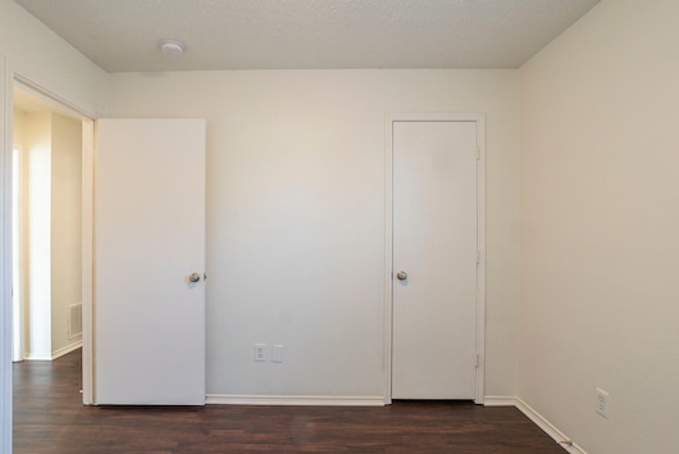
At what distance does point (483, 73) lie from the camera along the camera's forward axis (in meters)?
2.40

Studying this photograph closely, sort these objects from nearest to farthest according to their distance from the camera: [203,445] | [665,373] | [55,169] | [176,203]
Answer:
1. [665,373]
2. [203,445]
3. [176,203]
4. [55,169]

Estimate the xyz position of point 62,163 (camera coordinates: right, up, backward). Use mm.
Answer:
(-2777, 636, -3095)

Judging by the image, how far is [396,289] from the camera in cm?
238

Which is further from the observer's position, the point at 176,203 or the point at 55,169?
the point at 55,169

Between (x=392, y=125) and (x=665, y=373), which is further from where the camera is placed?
(x=392, y=125)

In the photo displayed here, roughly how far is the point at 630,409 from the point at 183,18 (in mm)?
2956

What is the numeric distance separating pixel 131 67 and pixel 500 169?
9.03ft

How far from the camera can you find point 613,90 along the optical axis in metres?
1.67

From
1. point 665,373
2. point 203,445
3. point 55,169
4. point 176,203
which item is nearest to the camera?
point 665,373

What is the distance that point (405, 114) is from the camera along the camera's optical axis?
2369 millimetres

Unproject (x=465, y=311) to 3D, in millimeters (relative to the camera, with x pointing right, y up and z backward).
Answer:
(892, -596, -2393)

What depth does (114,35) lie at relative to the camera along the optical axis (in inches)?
72.8

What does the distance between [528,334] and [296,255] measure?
167 centimetres

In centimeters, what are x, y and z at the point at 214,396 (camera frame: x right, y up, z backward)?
(-90, -121, -231)

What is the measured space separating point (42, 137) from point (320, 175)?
112 inches

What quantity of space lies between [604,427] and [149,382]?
8.78 feet

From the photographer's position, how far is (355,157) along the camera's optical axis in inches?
93.2

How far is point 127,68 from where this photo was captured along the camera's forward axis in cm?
226

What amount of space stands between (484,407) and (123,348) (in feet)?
8.37

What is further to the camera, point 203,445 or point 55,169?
point 55,169

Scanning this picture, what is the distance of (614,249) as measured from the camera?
1672 mm

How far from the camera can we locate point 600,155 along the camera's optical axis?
1746 mm
